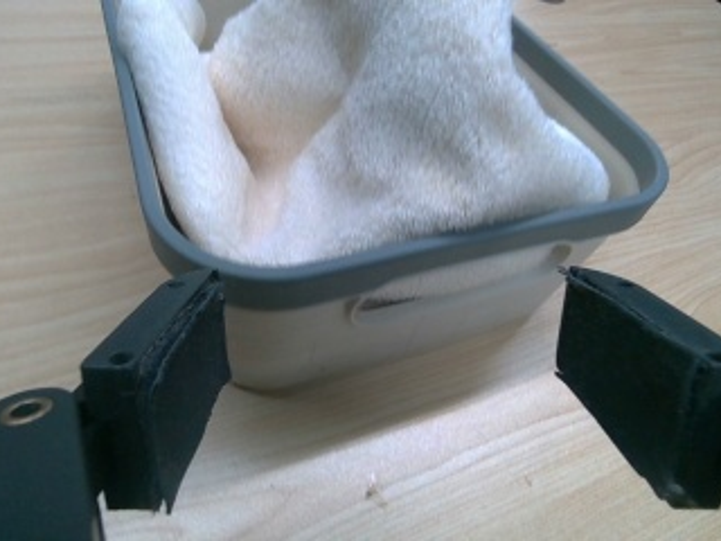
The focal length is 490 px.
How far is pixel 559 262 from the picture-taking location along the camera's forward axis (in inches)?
7.41

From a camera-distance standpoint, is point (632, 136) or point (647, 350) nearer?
point (647, 350)

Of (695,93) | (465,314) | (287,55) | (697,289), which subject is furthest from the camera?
(695,93)

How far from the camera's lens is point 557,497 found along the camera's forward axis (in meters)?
0.20

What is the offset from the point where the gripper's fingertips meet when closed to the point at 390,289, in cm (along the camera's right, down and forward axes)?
(0.4, -0.2, 3.9)

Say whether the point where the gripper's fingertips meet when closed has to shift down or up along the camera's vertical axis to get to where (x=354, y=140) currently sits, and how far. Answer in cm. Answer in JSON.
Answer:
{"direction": "up", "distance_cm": 4.8}

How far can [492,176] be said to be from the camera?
0.14 m

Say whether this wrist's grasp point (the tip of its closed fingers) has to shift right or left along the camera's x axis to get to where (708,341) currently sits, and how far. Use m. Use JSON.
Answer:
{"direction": "right", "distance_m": 0.045}

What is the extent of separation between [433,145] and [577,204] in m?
0.06

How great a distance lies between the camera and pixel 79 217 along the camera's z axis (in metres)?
0.24

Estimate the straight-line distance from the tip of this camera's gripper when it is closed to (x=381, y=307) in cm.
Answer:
5.5

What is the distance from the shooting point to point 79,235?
233 millimetres

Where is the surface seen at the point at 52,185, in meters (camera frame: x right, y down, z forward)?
(-0.161, -0.044, 0.249)

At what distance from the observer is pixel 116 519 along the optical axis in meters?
0.16

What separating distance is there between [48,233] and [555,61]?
0.844 ft

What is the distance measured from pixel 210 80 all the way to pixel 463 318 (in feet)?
0.47

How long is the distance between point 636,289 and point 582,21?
0.52 m

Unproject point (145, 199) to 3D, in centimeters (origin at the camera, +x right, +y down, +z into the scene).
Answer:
(-6.1, -2.0, 13.6)

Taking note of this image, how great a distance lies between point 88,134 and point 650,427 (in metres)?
0.30

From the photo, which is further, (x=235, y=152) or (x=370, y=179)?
(x=235, y=152)

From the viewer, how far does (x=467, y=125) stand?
13.4cm

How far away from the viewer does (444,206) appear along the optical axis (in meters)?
0.14

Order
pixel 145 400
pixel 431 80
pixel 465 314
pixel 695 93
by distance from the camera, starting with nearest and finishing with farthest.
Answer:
1. pixel 145 400
2. pixel 431 80
3. pixel 465 314
4. pixel 695 93

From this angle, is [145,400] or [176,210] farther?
[176,210]

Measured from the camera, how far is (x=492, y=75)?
0.425 feet

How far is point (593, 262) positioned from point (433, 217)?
7.18 inches

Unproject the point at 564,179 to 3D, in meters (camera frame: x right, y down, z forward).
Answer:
(0.063, -0.028, 0.153)
